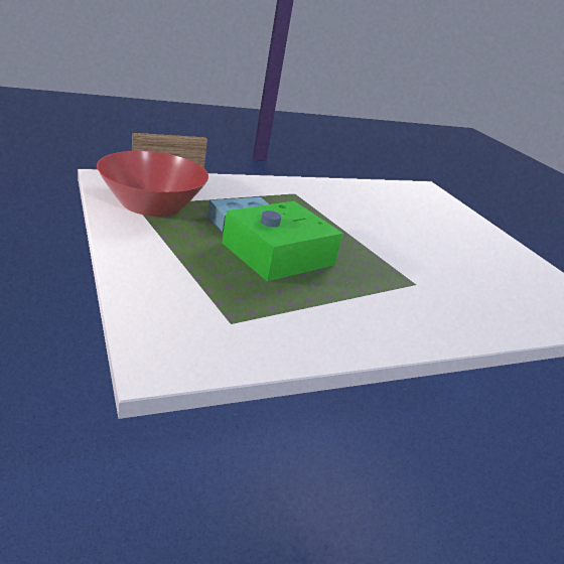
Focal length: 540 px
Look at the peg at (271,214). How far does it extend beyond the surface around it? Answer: 0.6 inches
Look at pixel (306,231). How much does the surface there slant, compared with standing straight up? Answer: 90°
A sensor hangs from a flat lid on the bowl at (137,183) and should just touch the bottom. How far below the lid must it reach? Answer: 2.7 inches
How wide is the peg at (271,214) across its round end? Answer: 1.4 inches
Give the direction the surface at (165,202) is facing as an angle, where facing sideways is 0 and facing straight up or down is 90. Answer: 33°
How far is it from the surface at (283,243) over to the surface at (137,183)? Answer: 16.0 inches
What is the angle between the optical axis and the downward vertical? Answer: 60°
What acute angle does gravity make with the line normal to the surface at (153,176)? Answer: 55°
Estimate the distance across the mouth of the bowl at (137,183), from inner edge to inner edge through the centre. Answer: 8.2 inches
